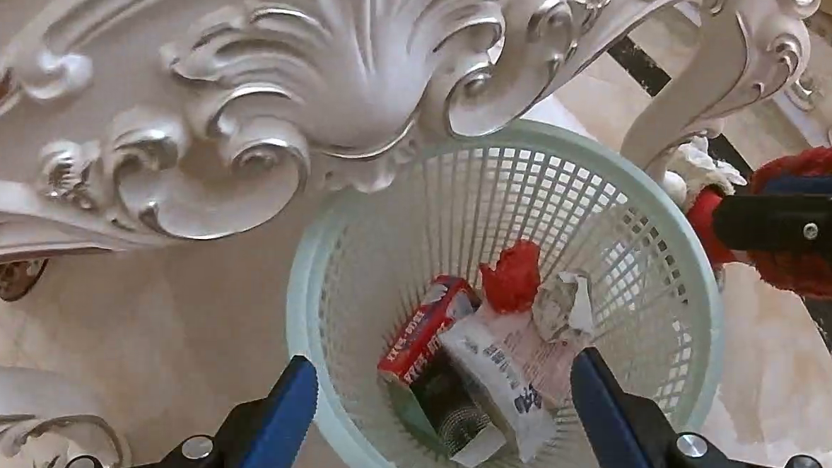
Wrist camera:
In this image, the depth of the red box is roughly fourteen inches.
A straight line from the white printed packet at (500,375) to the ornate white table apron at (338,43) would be ten inches long.
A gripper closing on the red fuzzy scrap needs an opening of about two inches.
